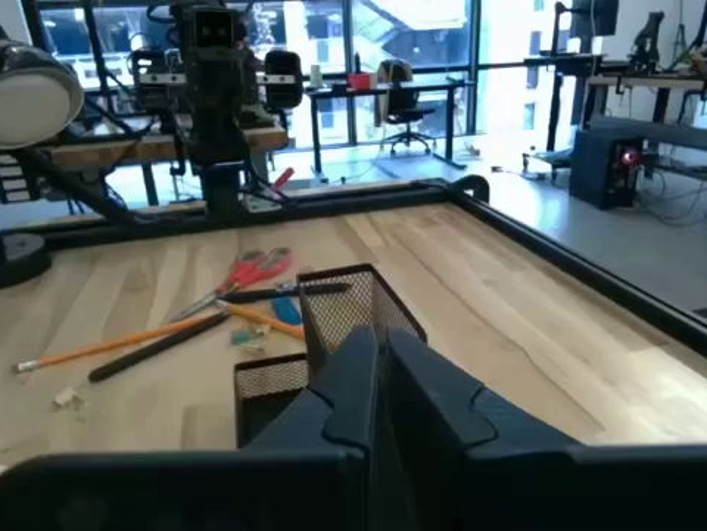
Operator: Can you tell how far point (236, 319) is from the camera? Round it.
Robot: About 48 centimetres
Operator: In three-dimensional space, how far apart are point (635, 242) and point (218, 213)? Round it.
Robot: About 299 centimetres
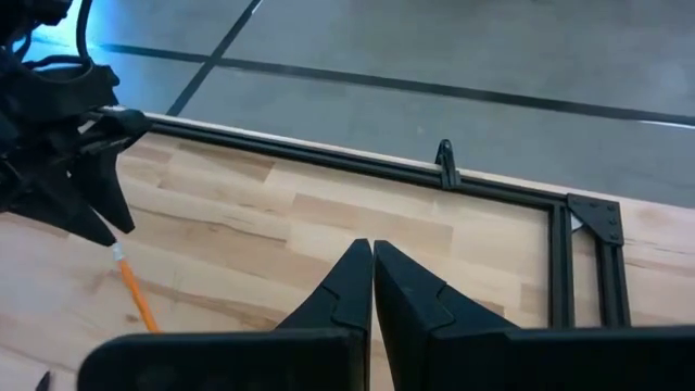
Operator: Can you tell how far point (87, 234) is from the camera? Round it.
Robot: About 29 centimetres
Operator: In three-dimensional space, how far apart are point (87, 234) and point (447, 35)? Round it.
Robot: About 234 centimetres
